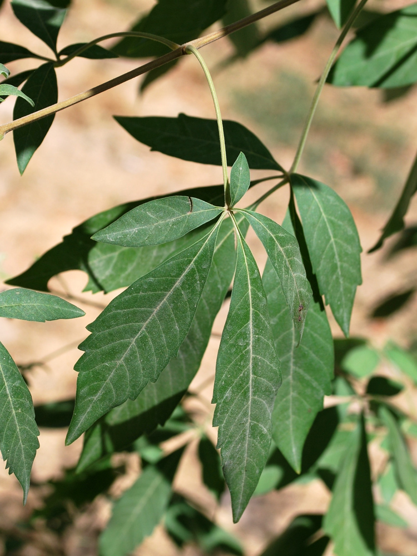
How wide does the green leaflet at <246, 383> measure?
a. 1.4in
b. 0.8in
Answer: b
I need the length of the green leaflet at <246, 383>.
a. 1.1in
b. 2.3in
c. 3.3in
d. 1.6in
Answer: c
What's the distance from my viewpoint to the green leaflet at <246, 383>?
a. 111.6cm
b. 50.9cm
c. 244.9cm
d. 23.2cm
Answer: d
